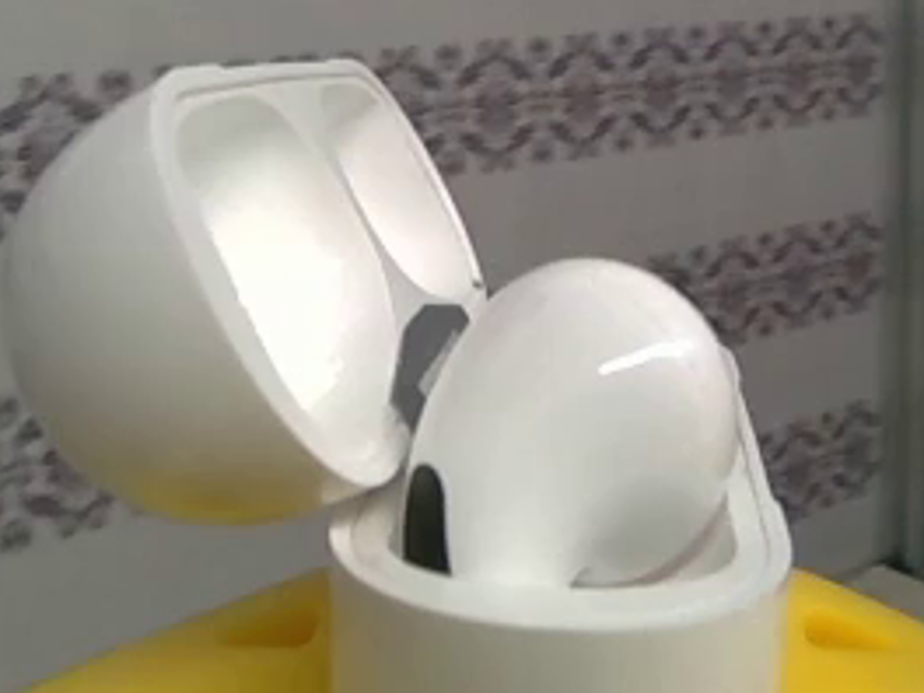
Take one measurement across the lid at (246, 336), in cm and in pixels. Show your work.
Actual size ≈ 2.4 cm
Endpoints: (233, 69), (255, 517)
Size in the image = √((255 - 233)² + (517 - 69)²) = 449 px
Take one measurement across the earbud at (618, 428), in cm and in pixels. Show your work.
Actual size ≈ 1.6 cm
Endpoints: (425, 409), (735, 440)
Size in the image = √((735 - 425)² + (440 - 409)²) = 312 px
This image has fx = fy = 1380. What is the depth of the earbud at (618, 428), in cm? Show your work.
Distance from the camera = focal length × actual size / size in the image = 1380 × 1.6 / 312 = 7.1 cm
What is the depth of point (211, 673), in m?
0.074
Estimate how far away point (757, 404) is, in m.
0.886
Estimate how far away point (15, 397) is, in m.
0.587
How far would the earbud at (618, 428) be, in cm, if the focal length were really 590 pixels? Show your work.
Distance from the camera = focal length × actual size / size in the image = 590 × 1.6 / 312 = 3.0 cm
